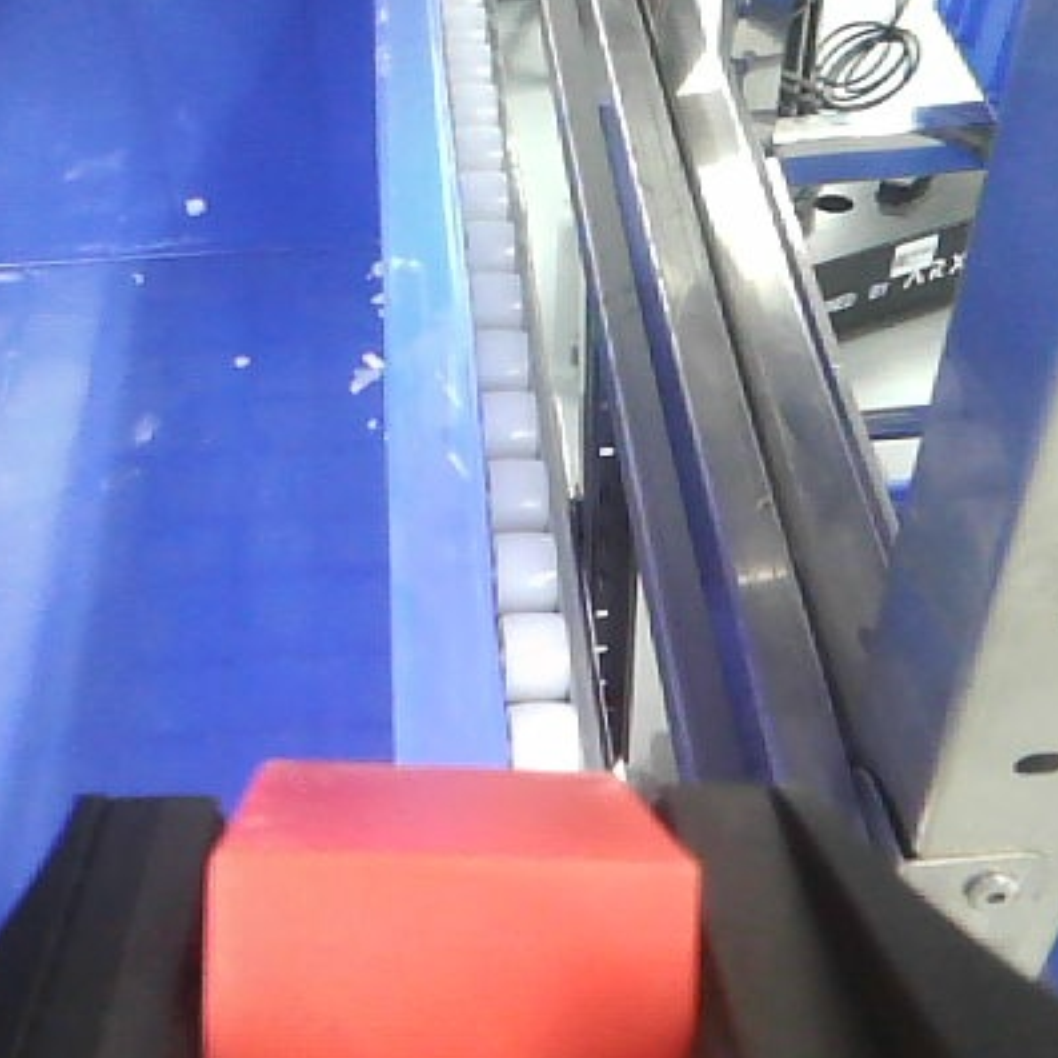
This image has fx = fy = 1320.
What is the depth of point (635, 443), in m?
0.50
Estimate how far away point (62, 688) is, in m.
0.43
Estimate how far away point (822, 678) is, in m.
0.40
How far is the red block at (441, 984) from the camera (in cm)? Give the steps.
Physical size ~ 3.2 cm
Edges: (206, 984), (694, 984)
Size in the image = 694 - 206 = 488 px
Depth = focal length * physical size / size in the image = 1320 * 3.2 / 488 = 8.7 cm
